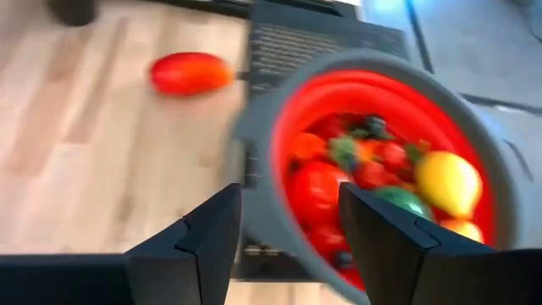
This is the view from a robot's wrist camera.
- Could you tell me how far to the left or right the yellow lemon at (449, 181) is from the fingers? (in millimetres)
= right: 127
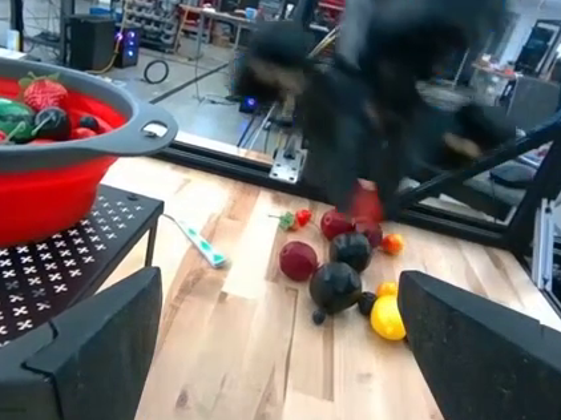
- Could you tell me how far to the left or right the dark red fruit at (297, 258) is from the fingers? (in millimetres)
= right: 55
